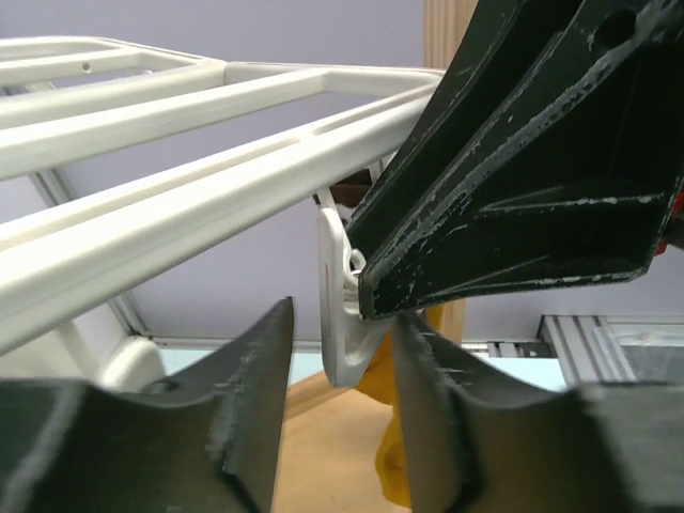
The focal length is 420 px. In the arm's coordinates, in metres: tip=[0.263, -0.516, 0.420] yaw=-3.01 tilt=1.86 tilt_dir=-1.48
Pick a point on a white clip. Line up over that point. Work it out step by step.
White clip: pixel (350, 337)
Where the gripper would land: (340, 309)
Gap right in the image ≈ 0.004 m
Gap up in the image ≈ -0.025 m
Image right, in the arm's axes = (cos(yaw), sin(yaw)) = (cos(-3.01), sin(-3.01)) = (-0.991, -0.131)
Image up, in the arm's axes = (-sin(yaw), cos(yaw)) = (0.131, -0.991)
Move = gap right × image right + gap up × image up = 0.004 × (-0.991, -0.131) + (-0.025) × (0.131, -0.991) = (-0.007, 0.024) m
New position = tip + move = (0.263, -0.516) + (-0.007, 0.024) = (0.256, -0.492) m
Distance to move = √((-0.007)² + 0.024²) = 0.025 m
Lined up to begin with (within 0.02 m)? 0.025 ≥ 0.02, so no
